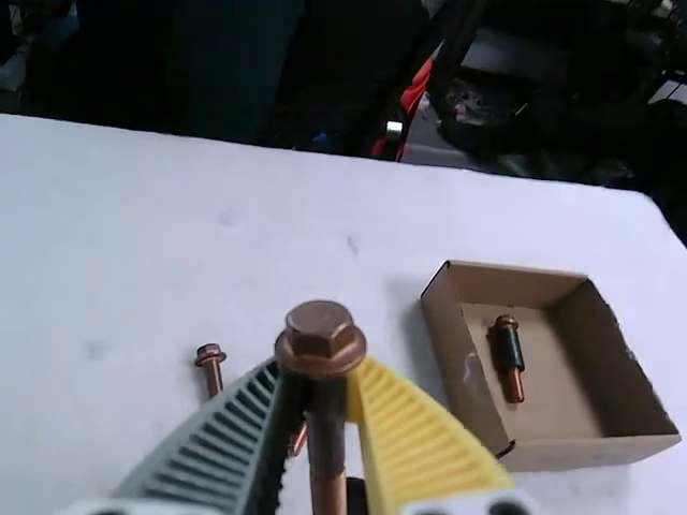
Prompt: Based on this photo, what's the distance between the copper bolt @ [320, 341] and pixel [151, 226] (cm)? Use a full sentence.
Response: The copper bolt @ [320, 341] and pixel [151, 226] are 29.3 centimeters apart.

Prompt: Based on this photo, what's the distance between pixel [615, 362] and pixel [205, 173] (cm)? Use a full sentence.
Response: Pixel [615, 362] and pixel [205, 173] are 37.5 centimeters apart.

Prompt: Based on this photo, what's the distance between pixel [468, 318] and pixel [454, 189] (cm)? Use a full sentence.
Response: Pixel [468, 318] and pixel [454, 189] are 16.2 centimeters apart.

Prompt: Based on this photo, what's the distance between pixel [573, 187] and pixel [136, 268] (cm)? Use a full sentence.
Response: Pixel [573, 187] and pixel [136, 268] are 50.6 centimeters apart.

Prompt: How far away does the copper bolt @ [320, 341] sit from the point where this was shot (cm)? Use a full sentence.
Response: The copper bolt @ [320, 341] is at a depth of 10.7 centimeters.

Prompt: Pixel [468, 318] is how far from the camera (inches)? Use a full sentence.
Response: Pixel [468, 318] is at a depth of 16.2 inches.

